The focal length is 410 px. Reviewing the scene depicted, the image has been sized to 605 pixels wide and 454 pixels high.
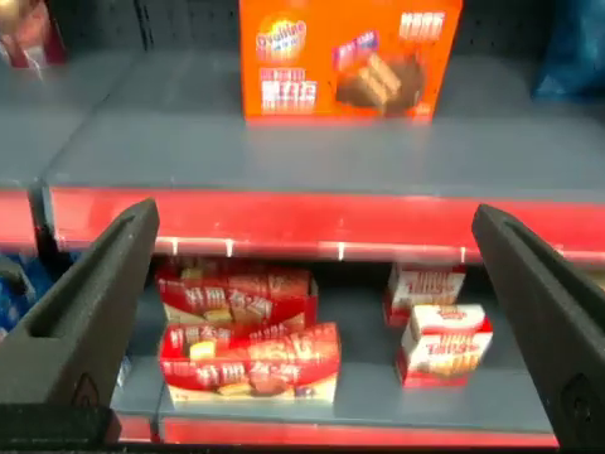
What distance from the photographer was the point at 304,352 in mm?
474

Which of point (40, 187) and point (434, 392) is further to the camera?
point (434, 392)

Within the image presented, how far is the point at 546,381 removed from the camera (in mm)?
91

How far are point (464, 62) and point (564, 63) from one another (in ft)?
0.364

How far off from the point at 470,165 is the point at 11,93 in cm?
45.5

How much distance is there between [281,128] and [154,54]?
9.30 inches

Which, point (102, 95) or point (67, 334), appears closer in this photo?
point (67, 334)

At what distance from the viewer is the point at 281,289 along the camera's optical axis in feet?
1.646

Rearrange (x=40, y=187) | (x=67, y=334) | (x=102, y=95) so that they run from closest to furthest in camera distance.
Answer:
(x=67, y=334), (x=40, y=187), (x=102, y=95)

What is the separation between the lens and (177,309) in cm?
52.2

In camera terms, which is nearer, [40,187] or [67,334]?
[67,334]

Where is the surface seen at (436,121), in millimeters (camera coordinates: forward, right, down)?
(413, 133, -104)

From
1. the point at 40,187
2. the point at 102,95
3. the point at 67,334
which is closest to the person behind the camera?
the point at 67,334

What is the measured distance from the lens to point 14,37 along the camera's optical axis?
0.428m

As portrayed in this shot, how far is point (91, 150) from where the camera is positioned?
1.125 feet

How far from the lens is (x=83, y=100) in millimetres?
410

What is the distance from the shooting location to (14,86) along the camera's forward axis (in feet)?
1.404

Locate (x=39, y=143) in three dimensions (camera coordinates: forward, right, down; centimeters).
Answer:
(34.9, -22.6, -7.2)

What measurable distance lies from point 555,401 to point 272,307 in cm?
43.6

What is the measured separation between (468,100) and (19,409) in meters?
0.479

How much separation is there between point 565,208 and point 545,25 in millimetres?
326

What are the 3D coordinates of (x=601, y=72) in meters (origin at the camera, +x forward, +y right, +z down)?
(0.461, 0.327, -0.169)

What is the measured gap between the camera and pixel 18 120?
377 mm
